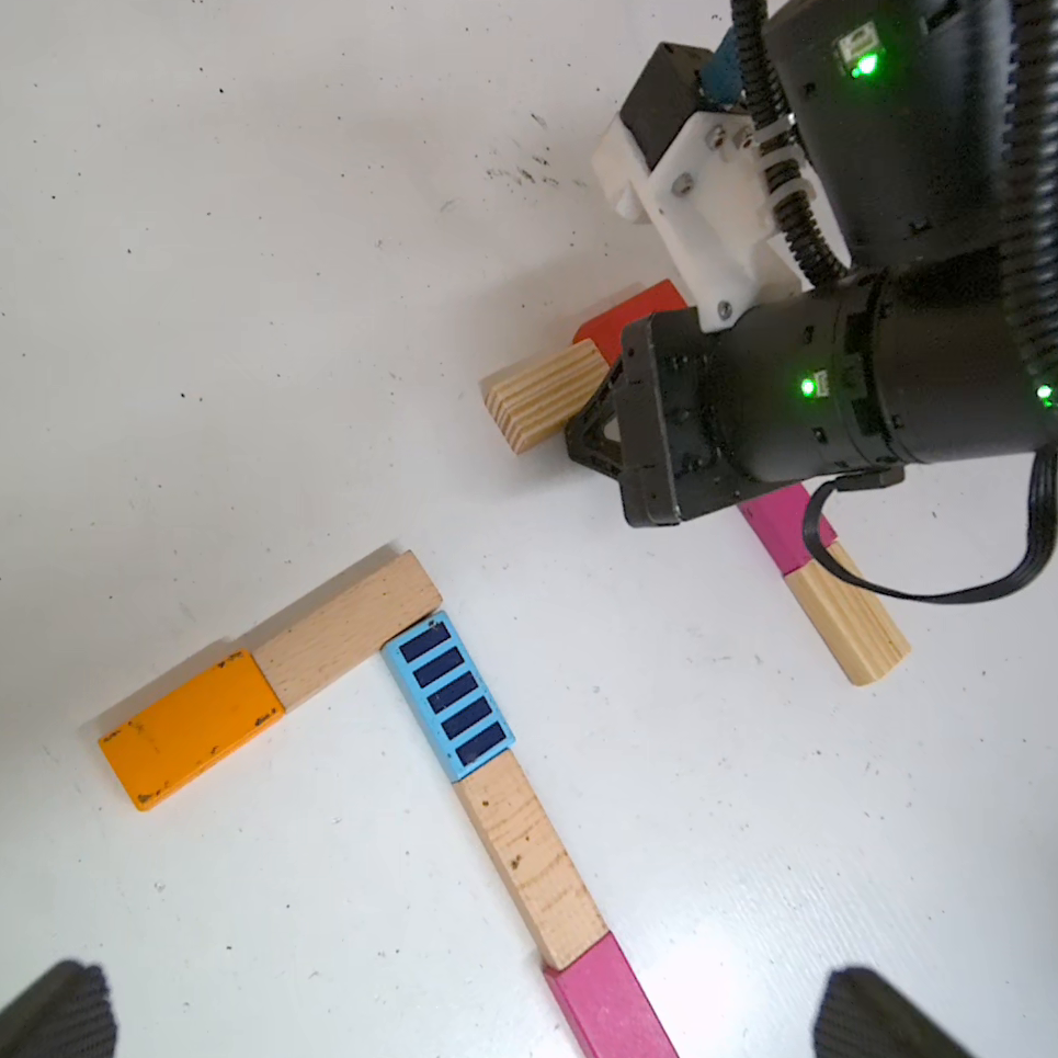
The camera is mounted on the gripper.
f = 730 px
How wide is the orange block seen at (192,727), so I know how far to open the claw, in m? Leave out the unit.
0.029
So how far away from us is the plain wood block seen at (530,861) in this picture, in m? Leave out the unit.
0.277
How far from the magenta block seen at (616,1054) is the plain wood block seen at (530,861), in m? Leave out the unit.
0.070
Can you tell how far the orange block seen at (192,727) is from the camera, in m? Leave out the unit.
0.261
